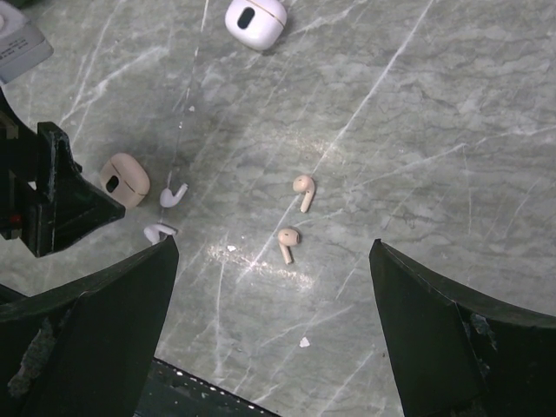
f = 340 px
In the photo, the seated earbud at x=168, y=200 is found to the left of the gripper.
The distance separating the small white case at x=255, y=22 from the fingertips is 227 mm.
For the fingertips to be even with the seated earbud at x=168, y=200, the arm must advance 137 mm.
